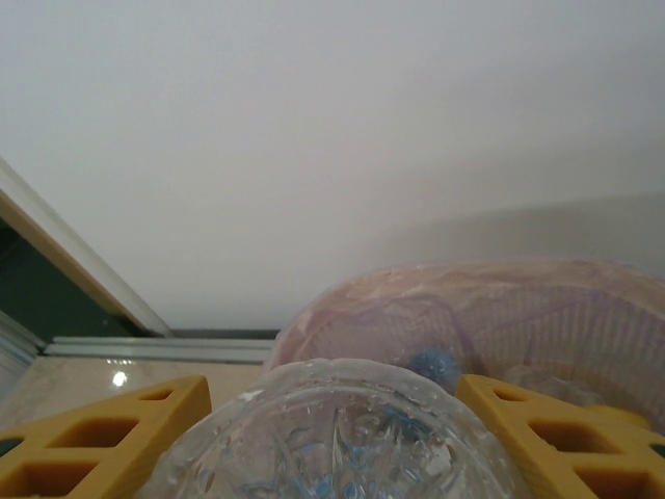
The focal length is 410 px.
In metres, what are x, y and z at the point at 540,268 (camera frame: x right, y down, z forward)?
(0.130, 0.013, 0.251)

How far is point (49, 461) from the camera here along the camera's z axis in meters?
0.059

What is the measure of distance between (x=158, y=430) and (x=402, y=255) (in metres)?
0.491

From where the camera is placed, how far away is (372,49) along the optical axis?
361 millimetres

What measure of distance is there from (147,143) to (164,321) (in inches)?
18.48

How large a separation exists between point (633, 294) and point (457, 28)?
0.790 feet

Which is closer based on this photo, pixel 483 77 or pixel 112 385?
pixel 483 77

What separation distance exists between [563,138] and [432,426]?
38.6cm

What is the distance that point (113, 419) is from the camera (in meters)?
0.072

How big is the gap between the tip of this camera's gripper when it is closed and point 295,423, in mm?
15

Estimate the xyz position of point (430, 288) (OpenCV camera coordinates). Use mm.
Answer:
(68, 28, 277)

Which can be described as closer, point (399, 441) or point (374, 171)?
point (399, 441)

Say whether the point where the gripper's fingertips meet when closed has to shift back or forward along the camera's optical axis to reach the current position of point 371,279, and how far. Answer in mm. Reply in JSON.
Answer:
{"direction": "forward", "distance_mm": 195}

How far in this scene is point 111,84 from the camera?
45.5cm

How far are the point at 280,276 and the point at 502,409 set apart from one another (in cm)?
57.7

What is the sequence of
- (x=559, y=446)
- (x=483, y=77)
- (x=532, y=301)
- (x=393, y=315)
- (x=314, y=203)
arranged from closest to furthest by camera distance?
(x=559, y=446) → (x=532, y=301) → (x=393, y=315) → (x=483, y=77) → (x=314, y=203)

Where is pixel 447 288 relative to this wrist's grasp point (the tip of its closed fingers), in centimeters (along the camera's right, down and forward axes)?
(7.8, -0.6, 18.1)

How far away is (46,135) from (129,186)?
119 mm

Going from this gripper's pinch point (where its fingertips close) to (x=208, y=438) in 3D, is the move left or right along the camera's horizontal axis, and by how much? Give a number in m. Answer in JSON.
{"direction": "left", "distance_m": 0.024}

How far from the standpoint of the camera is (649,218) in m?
0.418

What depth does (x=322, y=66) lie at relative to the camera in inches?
15.07

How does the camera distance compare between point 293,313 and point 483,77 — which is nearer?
point 483,77

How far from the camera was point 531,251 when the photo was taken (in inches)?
19.14

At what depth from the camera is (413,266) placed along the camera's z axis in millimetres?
283

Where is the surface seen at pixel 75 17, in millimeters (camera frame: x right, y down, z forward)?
(-255, -230, 405)

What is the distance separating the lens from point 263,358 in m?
0.662

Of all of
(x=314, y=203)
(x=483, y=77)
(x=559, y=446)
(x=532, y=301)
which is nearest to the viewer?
(x=559, y=446)
